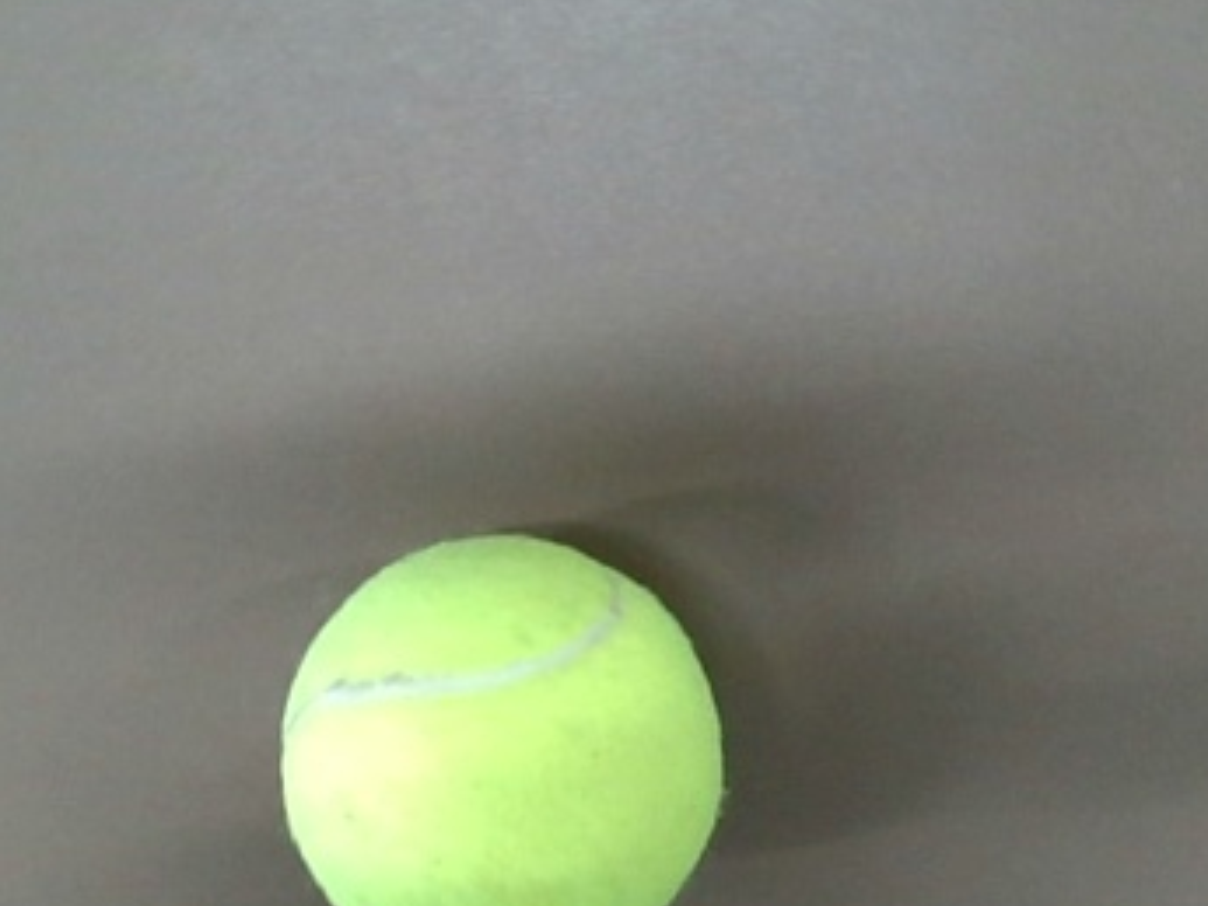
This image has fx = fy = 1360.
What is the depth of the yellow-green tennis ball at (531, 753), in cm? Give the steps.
Actual span ≈ 6.1 cm
Opposite edges: (285, 753), (719, 753)
Span in pixels = 719 - 285 = 434 px
Depth = focal length × actual span / span in pixels = 1360 × 6.1 / 434 = 19.1 cm
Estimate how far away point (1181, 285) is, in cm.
20.5
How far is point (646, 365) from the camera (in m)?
0.213
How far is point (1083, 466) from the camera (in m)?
0.213
